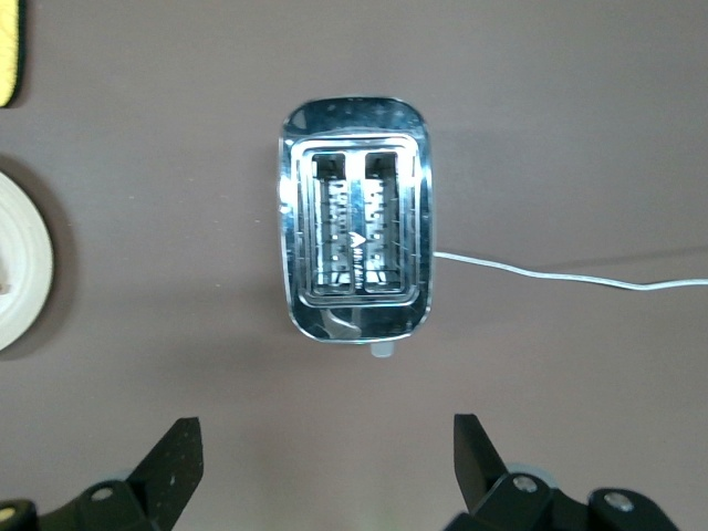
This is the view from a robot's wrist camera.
In tool coordinates, the vertical delta from the gripper's pointing axis to the toaster located at [356, 219] is 7.6 centimetres up.
Looking down the gripper's axis, the fingertips are behind the toaster located at [356, 219] by 27.3 centimetres.
Measured against the claw, the toaster located at [356, 219] lies right.
